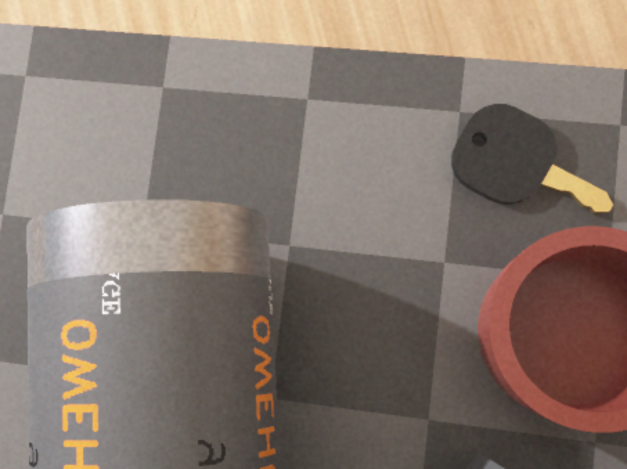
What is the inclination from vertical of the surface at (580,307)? 90 degrees
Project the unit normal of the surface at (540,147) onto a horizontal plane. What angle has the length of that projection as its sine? 0 degrees
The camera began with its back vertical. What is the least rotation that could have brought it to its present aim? 80 degrees
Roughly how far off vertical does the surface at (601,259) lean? 4 degrees
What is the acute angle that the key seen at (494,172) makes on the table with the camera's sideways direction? 30 degrees
